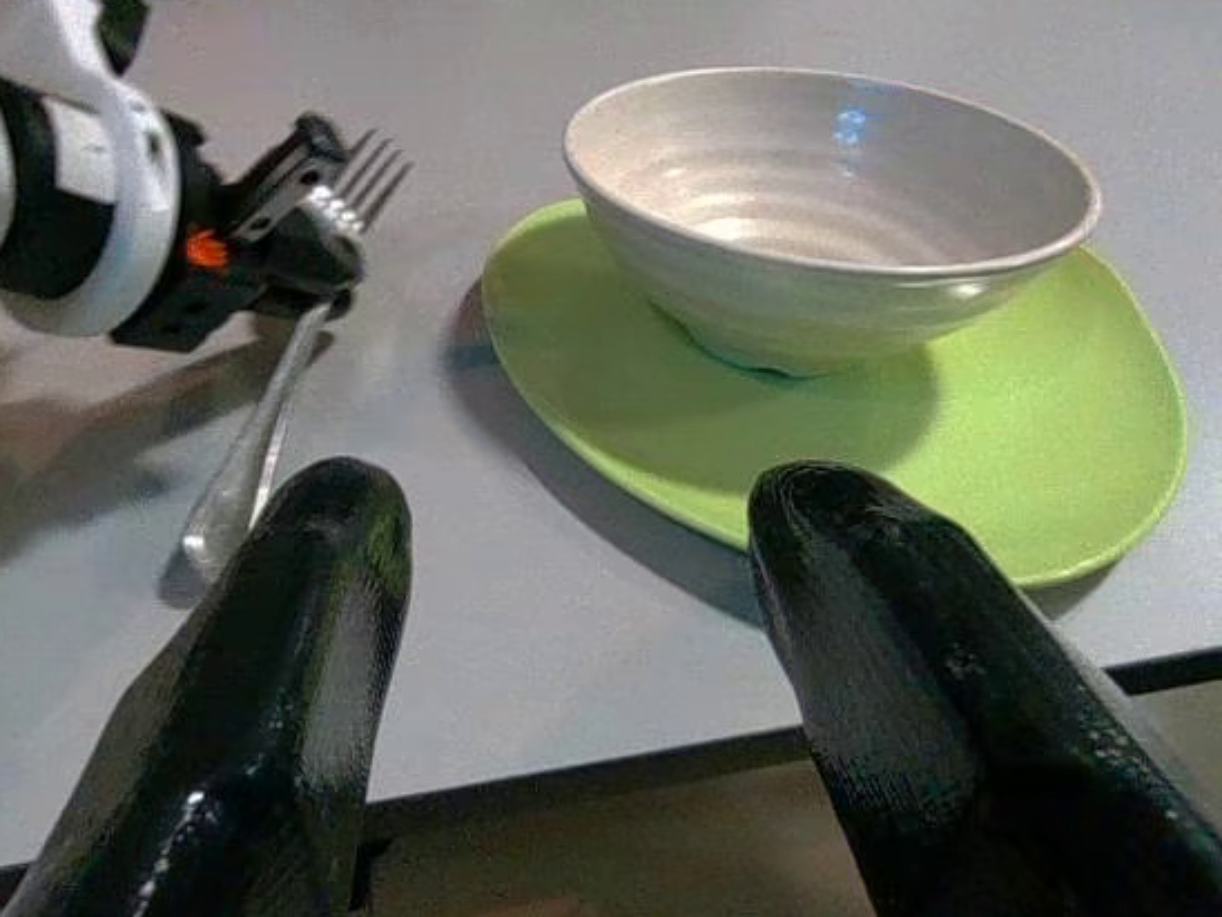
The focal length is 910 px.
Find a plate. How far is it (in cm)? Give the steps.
Position in the image: (1035, 422)
Edges: (501, 364), (1185, 430)
Size in the image = √((1185 - 501)² + (430 - 364)²) = 687 px
Real size ≈ 20.2 cm
Distance from the camera = focal length · real size / size in the image = 910 · 20.2 / 687 = 26.8 cm
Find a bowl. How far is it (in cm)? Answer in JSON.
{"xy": [823, 221], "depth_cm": 33.0}
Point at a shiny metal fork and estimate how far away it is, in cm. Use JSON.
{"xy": [228, 518], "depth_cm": 25.3}
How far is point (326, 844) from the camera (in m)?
0.067
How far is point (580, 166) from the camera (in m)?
0.268
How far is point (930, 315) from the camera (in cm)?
24.0
